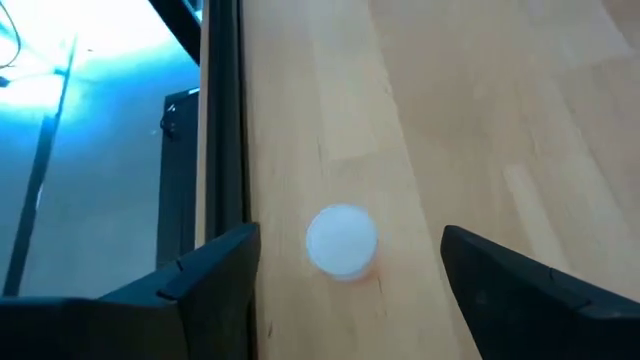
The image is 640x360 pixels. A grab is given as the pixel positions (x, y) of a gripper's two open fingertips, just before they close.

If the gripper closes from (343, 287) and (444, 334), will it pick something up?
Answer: No

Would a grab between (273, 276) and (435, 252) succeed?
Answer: Yes

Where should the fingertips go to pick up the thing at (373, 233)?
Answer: [[302, 282], [396, 226]]

